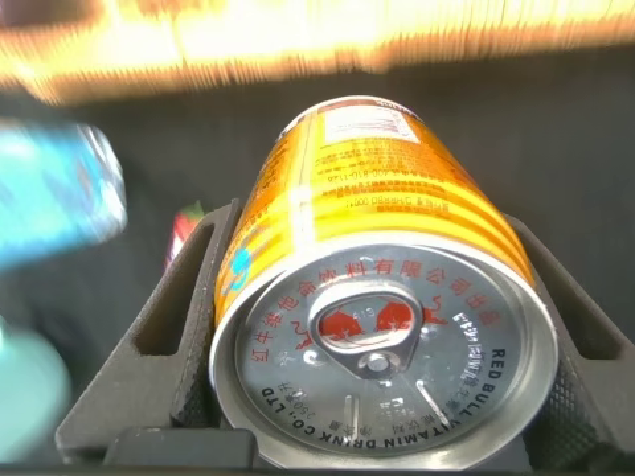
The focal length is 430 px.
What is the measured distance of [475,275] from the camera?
0.08m

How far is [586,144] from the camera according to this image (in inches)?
8.90

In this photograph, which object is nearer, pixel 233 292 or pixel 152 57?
pixel 233 292

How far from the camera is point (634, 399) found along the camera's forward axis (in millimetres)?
72

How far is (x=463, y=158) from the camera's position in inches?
9.31

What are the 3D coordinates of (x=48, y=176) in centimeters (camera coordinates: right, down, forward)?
(-12.6, -2.9, 20.4)

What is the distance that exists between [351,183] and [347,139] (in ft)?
0.08

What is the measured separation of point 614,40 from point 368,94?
0.13m

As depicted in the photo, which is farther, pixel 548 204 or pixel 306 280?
pixel 548 204

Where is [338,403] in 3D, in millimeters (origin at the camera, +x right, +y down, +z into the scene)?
(4, 35, 90)

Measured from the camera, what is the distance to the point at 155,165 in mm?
263

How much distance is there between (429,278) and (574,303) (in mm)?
42

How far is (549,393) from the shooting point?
0.275 feet

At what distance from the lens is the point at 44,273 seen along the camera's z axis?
0.29 meters

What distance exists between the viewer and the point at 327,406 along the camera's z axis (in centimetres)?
9.0

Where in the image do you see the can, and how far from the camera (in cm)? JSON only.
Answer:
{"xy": [369, 265], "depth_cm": 7.6}

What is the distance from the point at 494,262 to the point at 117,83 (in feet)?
0.73
